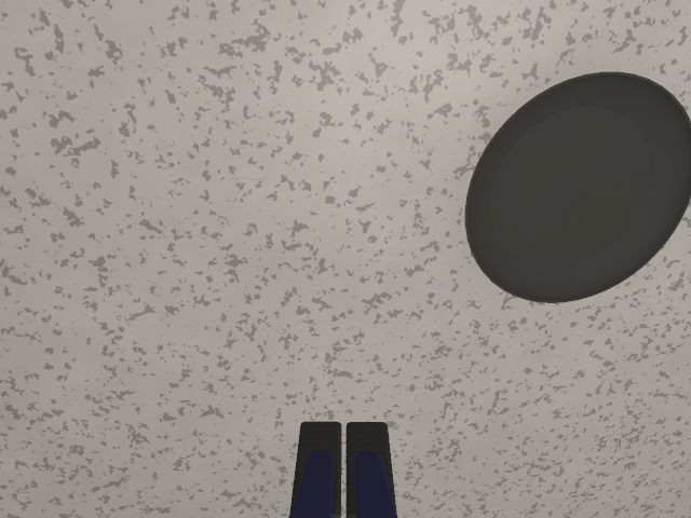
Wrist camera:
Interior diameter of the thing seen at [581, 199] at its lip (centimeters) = 16
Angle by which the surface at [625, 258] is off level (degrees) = 33
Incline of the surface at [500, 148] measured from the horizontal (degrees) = 28
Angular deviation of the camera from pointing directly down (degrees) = 27
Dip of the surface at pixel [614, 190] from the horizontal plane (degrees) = 0
